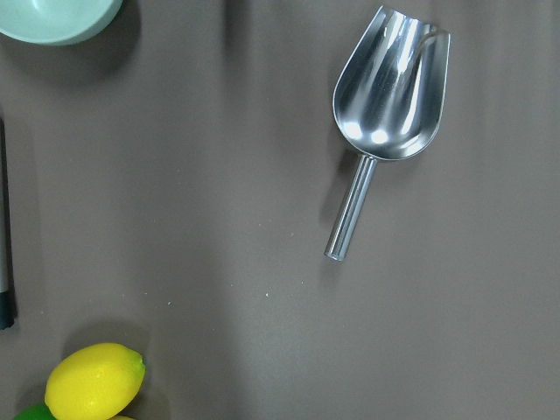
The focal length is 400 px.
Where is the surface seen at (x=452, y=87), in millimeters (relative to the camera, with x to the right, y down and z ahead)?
(166, -118, 391)

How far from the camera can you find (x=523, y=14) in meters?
0.387

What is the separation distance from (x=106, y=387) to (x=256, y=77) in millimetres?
312

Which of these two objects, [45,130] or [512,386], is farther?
[512,386]

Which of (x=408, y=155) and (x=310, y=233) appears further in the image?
(x=310, y=233)

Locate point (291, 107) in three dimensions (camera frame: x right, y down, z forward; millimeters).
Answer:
(10, -98, 389)

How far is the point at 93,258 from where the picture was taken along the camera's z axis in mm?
396

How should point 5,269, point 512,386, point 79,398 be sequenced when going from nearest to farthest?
point 79,398, point 5,269, point 512,386

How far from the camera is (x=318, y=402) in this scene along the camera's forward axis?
0.415 meters

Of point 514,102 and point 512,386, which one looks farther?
point 512,386

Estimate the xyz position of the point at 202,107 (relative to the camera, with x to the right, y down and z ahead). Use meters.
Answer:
(-0.075, -0.097, 0.386)

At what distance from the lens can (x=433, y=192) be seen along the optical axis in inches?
15.74

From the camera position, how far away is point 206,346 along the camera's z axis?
40.7cm

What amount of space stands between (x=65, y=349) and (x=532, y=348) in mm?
476

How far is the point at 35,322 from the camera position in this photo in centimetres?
40.0

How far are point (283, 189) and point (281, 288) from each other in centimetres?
9.9

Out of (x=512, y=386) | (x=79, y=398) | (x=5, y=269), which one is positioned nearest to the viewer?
(x=79, y=398)

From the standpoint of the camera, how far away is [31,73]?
14.94 inches

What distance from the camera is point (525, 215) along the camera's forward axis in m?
0.404

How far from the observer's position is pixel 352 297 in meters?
0.407

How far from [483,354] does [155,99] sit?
416 mm

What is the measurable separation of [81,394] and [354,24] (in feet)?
1.362

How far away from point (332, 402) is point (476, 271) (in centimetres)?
19.9
